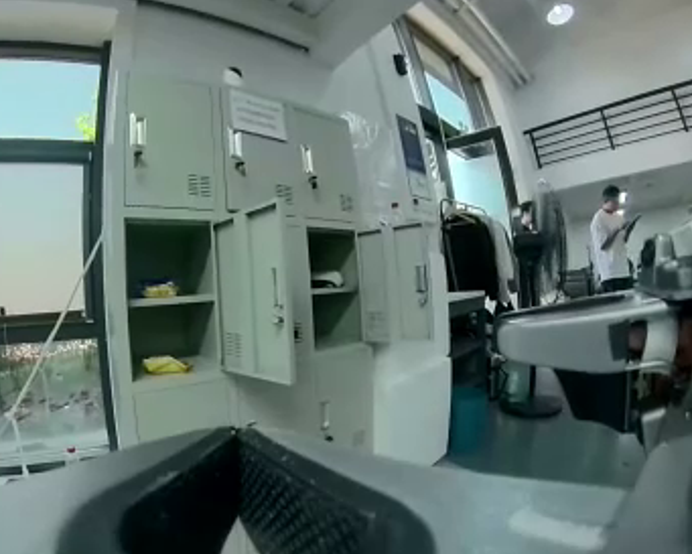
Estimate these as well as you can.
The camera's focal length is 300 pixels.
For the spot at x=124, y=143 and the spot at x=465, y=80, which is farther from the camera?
The spot at x=465, y=80.

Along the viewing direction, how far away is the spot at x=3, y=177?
0.75 m.

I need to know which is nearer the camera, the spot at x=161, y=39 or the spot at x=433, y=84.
The spot at x=161, y=39.

